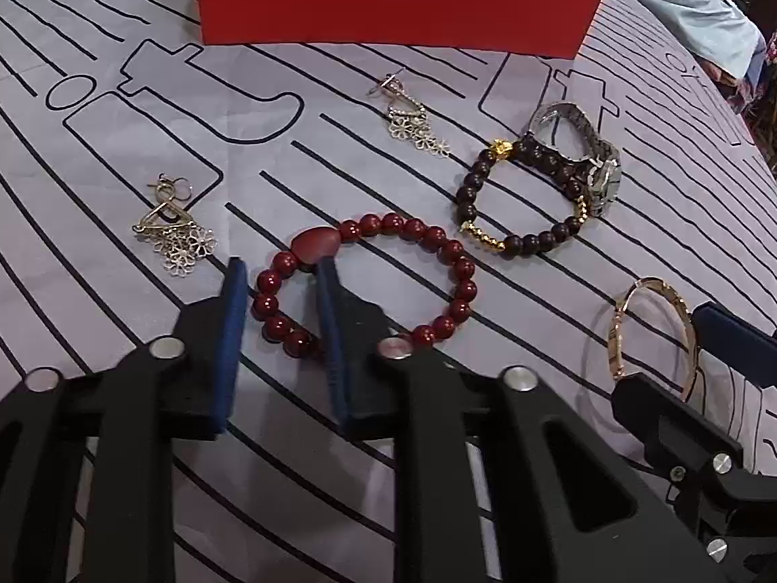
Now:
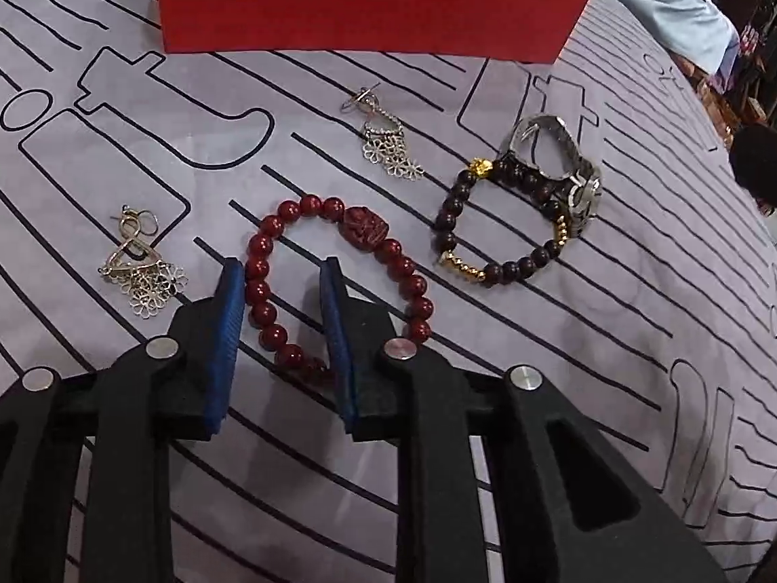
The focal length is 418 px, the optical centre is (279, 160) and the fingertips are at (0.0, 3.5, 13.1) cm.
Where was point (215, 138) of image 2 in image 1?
[249, 118]
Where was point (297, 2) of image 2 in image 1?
out of view
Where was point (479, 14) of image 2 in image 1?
[501, 11]
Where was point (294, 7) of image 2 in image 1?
[324, 1]
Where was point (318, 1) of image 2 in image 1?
out of view
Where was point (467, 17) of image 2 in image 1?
[489, 14]
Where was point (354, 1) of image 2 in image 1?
out of view
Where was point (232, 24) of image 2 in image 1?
[266, 18]
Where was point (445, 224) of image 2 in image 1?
[465, 198]
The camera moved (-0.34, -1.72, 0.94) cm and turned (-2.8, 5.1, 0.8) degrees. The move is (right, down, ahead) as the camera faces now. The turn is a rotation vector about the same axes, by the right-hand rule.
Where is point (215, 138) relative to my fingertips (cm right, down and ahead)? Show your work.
Same point in image 1: (249, 118)
Lens distortion: small
Corrected for the turn = (249, 118) rotated by (2.8, -5.1, -0.8) degrees = (210, 97)
Disparity in y = 97 - 138 = -41 px
Pixels from centre = 97 - 160 = -63 px
Depth = (focal length * move down - pixels from centre * move ahead) / disparity = (418 * (-1.72) - (-63) * 0.94) / (-41) = (-718.96 - (-59.22)) / (-41) = -659.74 / (-41) = 16.1 cm
Right of the camera = (x - centre x) * depth / focal length = (215 - 279) * 16.1 / 418 = -2.5 cm
Down from the camera = (y - centre y) * depth / focal length = (138 - 160) * 16.1 / 418 = -0.8 cm
Offset = (right, down, depth) - fingertips = (-2.5, -0.8, 16.1) - (0.0, 3.5, 13.1) = (-2.5, -4.3, 3.0) cm
Between the fingers? no
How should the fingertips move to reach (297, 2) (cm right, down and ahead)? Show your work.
Same point in image 1: out of view, so can't triangulate
Estimated depth ≈ 17.2 cm
Right of the camera ≈ 0.8 cm
Down from the camera ≈ -6.9 cm
Offset = (right, down, depth) - fingertips = (0.8, -6.9, 17.2) - (0.0, 3.5, 13.1) = (0.8, -10.4, 4.1) cm
Between the fingers? no
